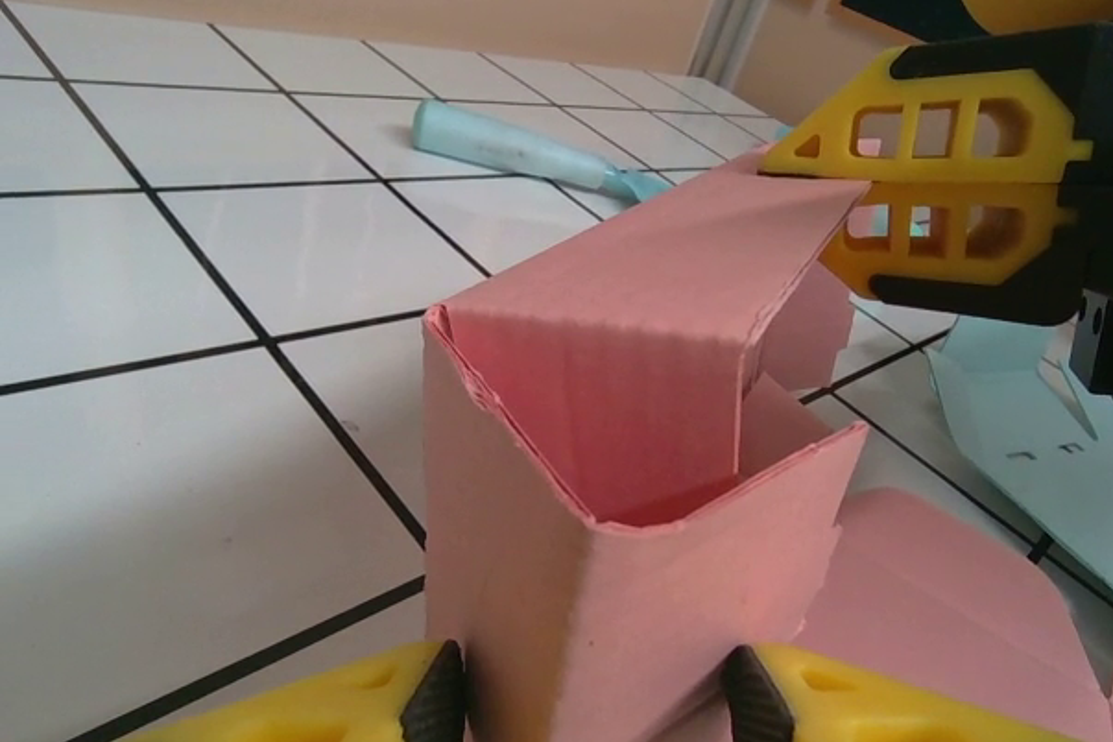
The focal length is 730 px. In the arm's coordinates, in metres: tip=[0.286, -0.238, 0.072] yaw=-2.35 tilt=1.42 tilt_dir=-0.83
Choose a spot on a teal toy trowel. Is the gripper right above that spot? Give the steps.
Teal toy trowel: pixel (456, 133)
Going straight down, the gripper lands at: (598, 676)
Offset right in the image ≈ -0.061 m
Offset up in the image ≈ 0.326 m
Image right, in the arm's axes = (cos(yaw), sin(yaw)) = (cos(-2.35), sin(-2.35)) = (-0.703, -0.711)
Image up, in the arm's axes = (-sin(yaw), cos(yaw)) = (0.711, -0.703)
Move = offset right * image right + offset up * image up = -0.061 * (-0.703, -0.711) + 0.326 * (0.711, -0.703) = (0.275, -0.186) m
New position = tip + move = (0.286, -0.238) + (0.275, -0.186) = (0.561, -0.424) m
Length of the move = sqrt(0.275^2 + (-0.186)^2) = 0.332 m
Lined up (within 0.02 m)? 0.332 >= 0.02, so no
